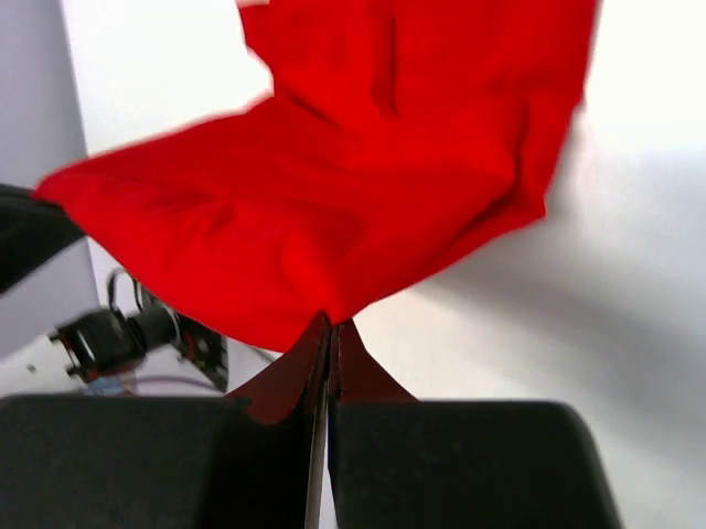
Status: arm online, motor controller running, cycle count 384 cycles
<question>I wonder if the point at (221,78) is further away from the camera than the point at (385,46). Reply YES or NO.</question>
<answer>YES</answer>
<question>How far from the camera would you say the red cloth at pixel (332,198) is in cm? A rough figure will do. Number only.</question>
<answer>26</answer>
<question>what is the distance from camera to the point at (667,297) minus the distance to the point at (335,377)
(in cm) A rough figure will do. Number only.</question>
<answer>14</answer>
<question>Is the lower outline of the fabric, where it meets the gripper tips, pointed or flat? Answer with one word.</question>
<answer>Pointed</answer>
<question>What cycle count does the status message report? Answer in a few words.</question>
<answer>384 cycles</answer>
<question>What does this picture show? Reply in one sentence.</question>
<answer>A dark gripper pinches a piece of red fabric above a white surface, with part of some other robotic equipment visible at the left.</answer>
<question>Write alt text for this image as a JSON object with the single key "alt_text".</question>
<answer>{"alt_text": "Wrist camera view of a black gripper holding red cloth over a white surface"}</answer>
